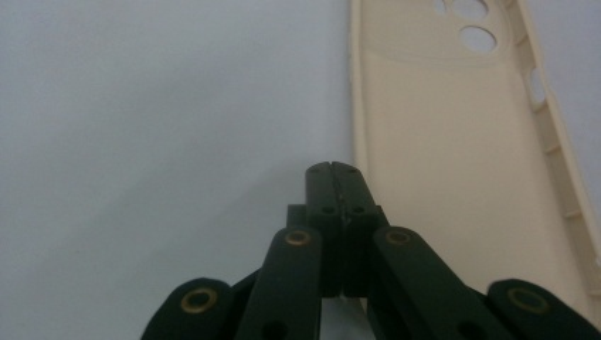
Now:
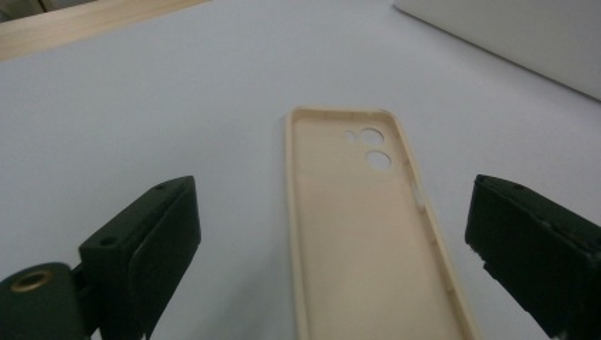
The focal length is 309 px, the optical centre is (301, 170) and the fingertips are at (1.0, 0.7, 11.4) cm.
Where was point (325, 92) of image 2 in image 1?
out of view
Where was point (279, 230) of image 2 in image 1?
[340, 122]
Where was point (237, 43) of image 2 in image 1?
out of view
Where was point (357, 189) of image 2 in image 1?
[448, 76]
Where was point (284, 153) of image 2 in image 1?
[348, 25]
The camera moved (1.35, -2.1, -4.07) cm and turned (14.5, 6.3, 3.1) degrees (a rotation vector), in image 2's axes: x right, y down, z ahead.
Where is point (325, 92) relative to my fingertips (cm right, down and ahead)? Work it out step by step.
In image 1: out of view, so can't triangulate
Depth ≈ 24.7 cm
Right of the camera = (x - centre x) · depth / focal length = (325 - 301) · 24.7 / 309 = 1.9 cm
Down from the camera = (y - centre y) · depth / focal length = (92 - 170) · 24.7 / 309 = -6.2 cm
Offset = (right, down, depth) - fingertips = (1.9, -6.2, 24.7) - (1.0, 0.7, 11.4) = (0.9, -6.9, 13.3) cm
Between the fingers? no
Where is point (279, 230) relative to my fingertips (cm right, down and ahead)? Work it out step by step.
In image 1: (340, 122)
Lens distortion: small
Without the rotation = (340, 122) rotated by (-14.5, -6.3, -3.1) degrees = (305, 200)
Disparity in y = 200 - 230 = -30 px
Pixels from centre = 200 - 170 = 30 px
Depth = (focal length · move down - pixels from centre · move ahead) / disparity = (309 · (-2.1) - 30 · (-4.07)) / (-30) = (-648.9 - (-122.1)) / (-30) = -526.8 / (-30) = 17.6 cm
Right of the camera = (x - centre x) · depth / focal length = (279 - 301) · 17.6 / 309 = -1.3 cm
Down from the camera = (y - centre y) · depth / focal length = (230 - 170) · 17.6 / 309 = 3.4 cm
Offset = (right, down, depth) - fingertips = (-1.3, 3.4, 17.6) - (1.0, 0.7, 11.4) = (-2.3, 2.7, 6.2) cm
Between the fingers? no
